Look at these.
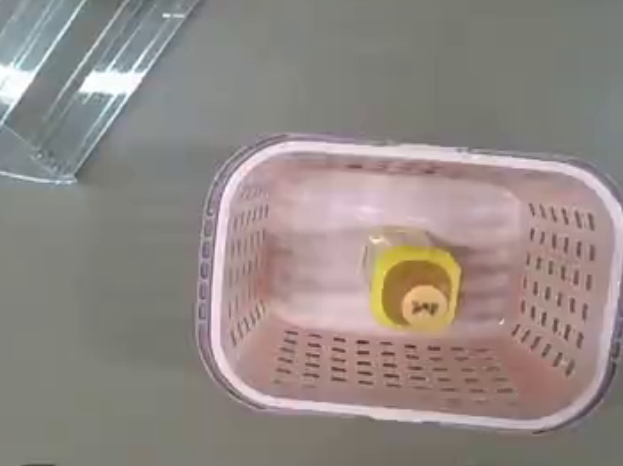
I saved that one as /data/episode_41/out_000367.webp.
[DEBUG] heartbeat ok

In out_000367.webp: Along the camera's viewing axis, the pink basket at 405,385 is 55.0 cm out.
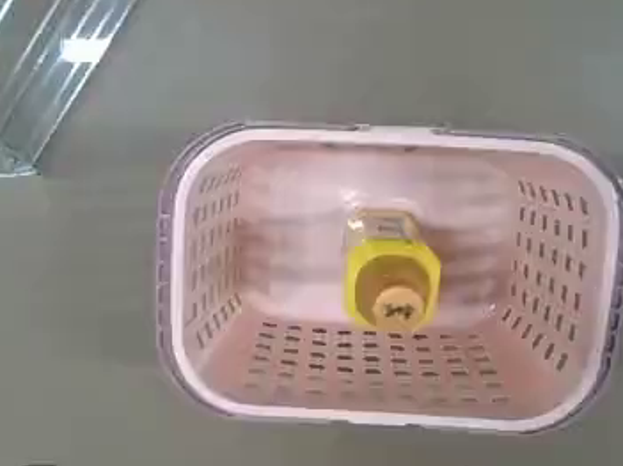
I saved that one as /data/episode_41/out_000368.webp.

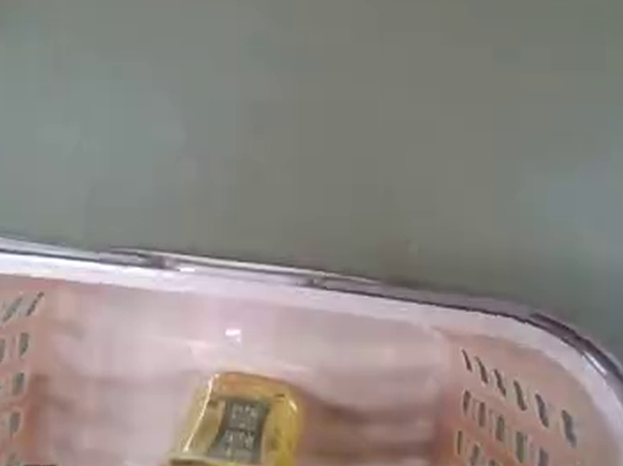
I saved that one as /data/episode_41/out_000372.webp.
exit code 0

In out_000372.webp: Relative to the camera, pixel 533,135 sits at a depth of 39.7 cm.
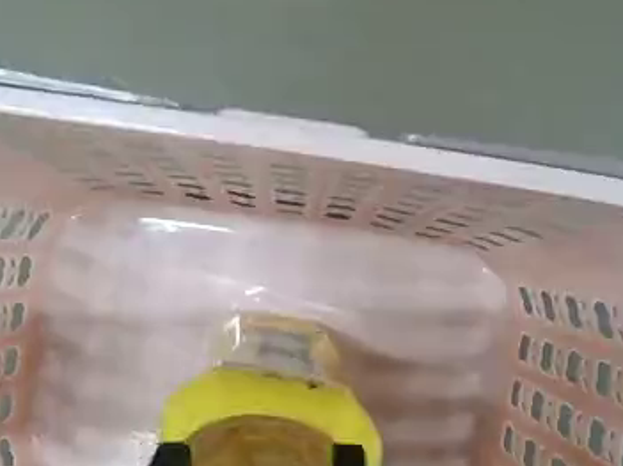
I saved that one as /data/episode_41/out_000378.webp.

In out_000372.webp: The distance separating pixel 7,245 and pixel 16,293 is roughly 12.3 cm.
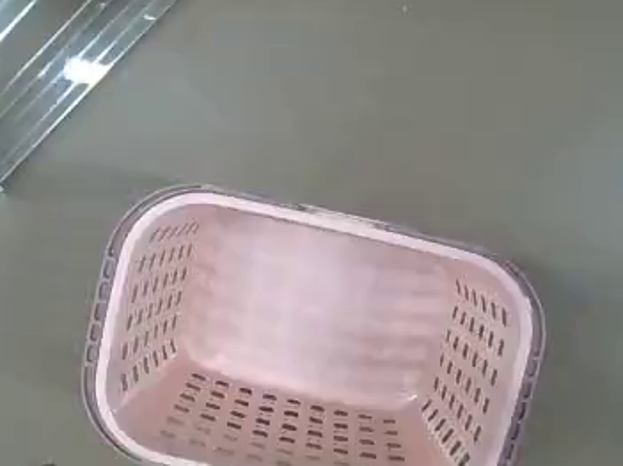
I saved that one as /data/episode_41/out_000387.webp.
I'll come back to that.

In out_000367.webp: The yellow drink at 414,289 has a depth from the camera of 43.3 cm.
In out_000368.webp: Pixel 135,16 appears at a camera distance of 59.0 cm.
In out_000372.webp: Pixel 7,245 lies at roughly 22.3 cm from the camera.
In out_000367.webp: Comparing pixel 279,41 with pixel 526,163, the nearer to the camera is pixel 526,163.
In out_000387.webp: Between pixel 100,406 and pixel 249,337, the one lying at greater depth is pixel 249,337.
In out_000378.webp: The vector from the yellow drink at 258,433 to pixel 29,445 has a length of 21.7 cm.
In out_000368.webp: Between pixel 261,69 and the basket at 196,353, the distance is 25.8 cm.
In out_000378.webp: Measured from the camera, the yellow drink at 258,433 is 17.1 cm away.
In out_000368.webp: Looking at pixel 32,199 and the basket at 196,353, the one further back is pixel 32,199.
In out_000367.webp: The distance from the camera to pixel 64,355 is 67.4 cm.
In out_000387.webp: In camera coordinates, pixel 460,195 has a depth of 62.7 cm.
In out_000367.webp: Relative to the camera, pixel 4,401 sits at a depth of 68.1 cm.
